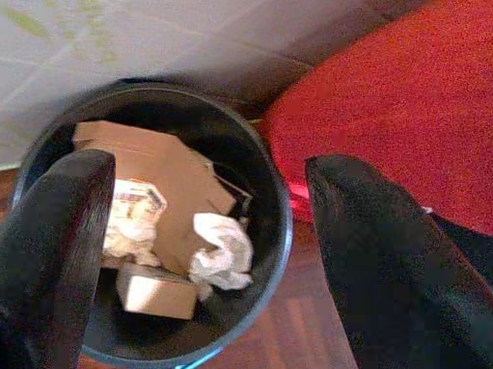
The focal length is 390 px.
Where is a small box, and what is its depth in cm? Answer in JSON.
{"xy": [159, 293], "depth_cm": 45.7}
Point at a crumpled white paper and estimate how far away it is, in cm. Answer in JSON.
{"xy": [221, 253], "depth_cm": 45.0}
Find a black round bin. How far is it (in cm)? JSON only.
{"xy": [273, 204], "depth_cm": 43.2}
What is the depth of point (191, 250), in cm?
48.4
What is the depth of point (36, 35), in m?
0.301
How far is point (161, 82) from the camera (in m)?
0.465
